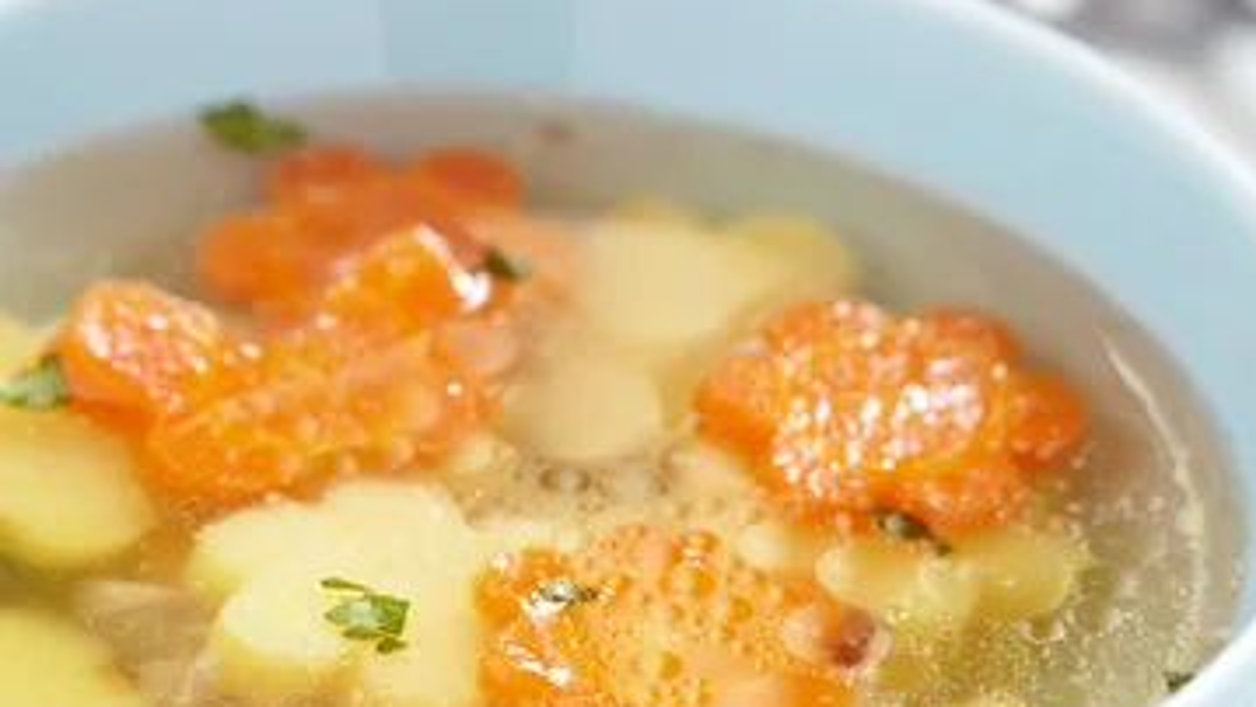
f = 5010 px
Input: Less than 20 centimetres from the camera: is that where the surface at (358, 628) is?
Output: no
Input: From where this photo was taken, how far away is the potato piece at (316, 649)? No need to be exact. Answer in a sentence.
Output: The estimated depth of the potato piece at (316, 649) from the camera is 40 centimetres.
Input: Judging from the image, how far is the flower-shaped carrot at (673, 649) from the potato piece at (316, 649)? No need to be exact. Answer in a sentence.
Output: The vector from the flower-shaped carrot at (673, 649) to the potato piece at (316, 649) has a length of 3 centimetres.
